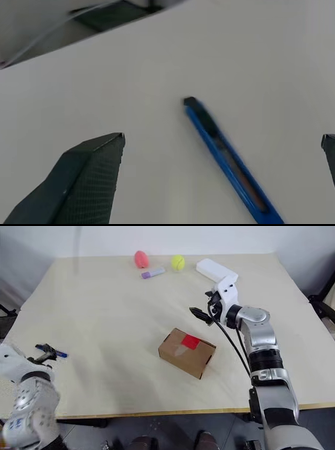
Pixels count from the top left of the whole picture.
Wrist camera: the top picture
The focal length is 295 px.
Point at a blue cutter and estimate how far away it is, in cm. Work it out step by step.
Position in the image: (233, 166)
Edges: (223, 172), (240, 160)
Size in pixels = √((240 − 223)² + (172 − 160)²) = 21 px
Actual size ≈ 1.4 cm
Depth = focal length × actual size / size in pixels = 295 × 1.4 / 21 = 19.7 cm
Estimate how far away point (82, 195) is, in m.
0.068
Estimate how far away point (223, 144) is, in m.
0.208
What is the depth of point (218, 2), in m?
0.411
